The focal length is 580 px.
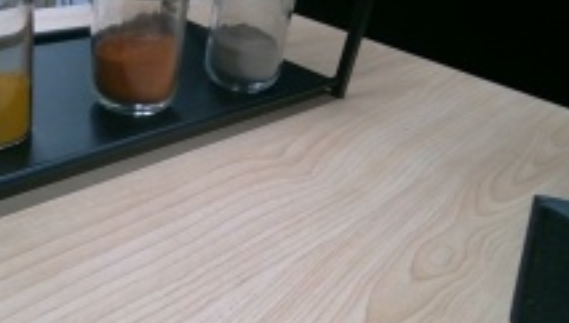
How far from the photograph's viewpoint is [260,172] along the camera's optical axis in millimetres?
436

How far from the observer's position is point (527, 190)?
20.31 inches

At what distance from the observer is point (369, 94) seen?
65.5cm

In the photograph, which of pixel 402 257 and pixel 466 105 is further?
pixel 466 105

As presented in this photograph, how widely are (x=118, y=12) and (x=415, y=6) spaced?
864 millimetres

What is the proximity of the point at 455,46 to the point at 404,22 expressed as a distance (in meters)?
0.110

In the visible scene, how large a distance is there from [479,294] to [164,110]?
0.268m

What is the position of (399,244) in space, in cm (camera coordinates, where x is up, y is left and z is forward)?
(-5.4, -7.2, 39.1)

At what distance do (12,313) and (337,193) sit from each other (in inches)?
9.89

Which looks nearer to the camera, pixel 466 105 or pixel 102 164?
pixel 102 164

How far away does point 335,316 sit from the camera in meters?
0.309

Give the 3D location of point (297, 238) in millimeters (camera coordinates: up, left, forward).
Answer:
(-48, -7, 366)

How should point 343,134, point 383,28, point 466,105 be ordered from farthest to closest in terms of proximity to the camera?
point 383,28, point 466,105, point 343,134

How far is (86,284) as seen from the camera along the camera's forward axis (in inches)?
11.02

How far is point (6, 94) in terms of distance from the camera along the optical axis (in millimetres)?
348

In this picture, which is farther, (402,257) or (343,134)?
(343,134)

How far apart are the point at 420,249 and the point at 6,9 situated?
0.297 meters

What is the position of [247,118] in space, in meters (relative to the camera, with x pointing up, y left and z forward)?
(0.038, 0.035, 0.523)

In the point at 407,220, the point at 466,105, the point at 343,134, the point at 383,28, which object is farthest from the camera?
the point at 383,28

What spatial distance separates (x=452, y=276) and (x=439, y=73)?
1.546 feet

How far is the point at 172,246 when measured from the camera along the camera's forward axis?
1.075ft

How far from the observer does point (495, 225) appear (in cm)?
44.7

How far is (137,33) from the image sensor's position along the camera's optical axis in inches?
16.69
